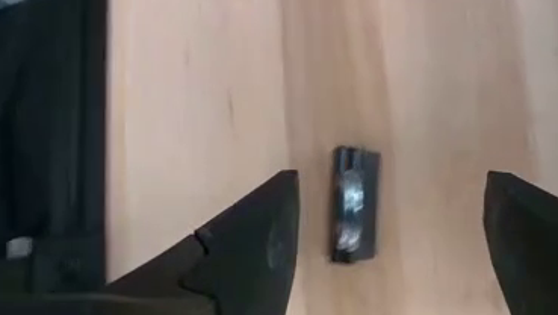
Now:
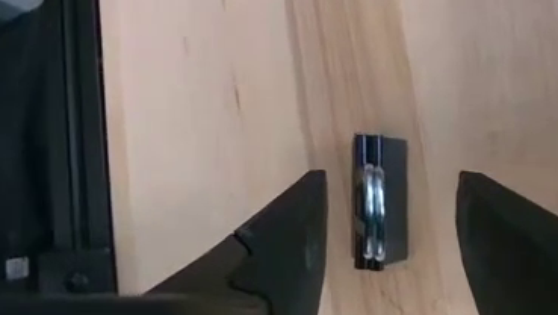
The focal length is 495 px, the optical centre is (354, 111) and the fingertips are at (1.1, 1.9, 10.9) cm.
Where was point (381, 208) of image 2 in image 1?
[355, 211]
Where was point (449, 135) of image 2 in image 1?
[418, 151]
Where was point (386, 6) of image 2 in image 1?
[370, 35]
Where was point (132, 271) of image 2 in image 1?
[121, 258]
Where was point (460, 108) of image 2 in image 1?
[429, 128]
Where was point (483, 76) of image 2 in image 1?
[451, 100]
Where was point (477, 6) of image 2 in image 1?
[449, 40]
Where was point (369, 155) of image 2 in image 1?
[347, 165]
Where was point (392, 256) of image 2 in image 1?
[361, 255]
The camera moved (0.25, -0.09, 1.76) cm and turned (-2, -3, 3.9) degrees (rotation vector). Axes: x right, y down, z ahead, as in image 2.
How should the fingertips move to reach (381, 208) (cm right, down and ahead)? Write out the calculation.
Same point in image 1: (355, 211)
Lens distortion: small
Without the rotation = (355, 211) rotated by (2, 3, -3.9) degrees = (387, 192)
Disparity in y = 192 - 208 = -16 px
Pixels from centre = 192 - 111 = 81 px
Depth = (focal length * move down - pixels from centre * move ahead) / disparity = (495 * (-0.09) - 81 * 1.76) / (-16) = (-44.55 - 142.56) / (-16) = -187.11 / (-16) = 11.7 cm
Right of the camera = (x - centre x) * depth / focal length = (381 - 354) * 11.7 / 495 = 0.6 cm
Down from the camera = (y - centre y) * depth / focal length = (208 - 111) * 11.7 / 495 = 2.3 cm
Offset = (right, down, depth) - fingertips = (0.6, 2.3, 11.7) - (1.1, 1.9, 10.9) = (-0.5, 0.4, 0.8) cm
Is that point where the fingertips would close? maybe
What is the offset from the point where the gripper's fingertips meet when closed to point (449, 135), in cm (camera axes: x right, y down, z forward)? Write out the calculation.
Same point in image 1: (418, 151)
Lens distortion: small
Without the rotation = (418, 151) rotated by (2, 3, -3.9) degrees = (446, 129)
Disparity in y = 129 - 135 = -6 px, too small to triangulate
Estimated depth: about 13.2 cm
Right of the camera = (x - centre x) * depth / focal length = (449 - 354) * 13.2 / 495 = 2.5 cm
Down from the camera = (y - centre y) * depth / focal length = (135 - 111) * 13.2 / 495 = 0.6 cm
Offset = (right, down, depth) - fingertips = (2.5, 0.6, 13.2) - (1.1, 1.9, 10.9) = (1.4, -1.3, 2.3) cm
Is that point where the fingertips would close? no
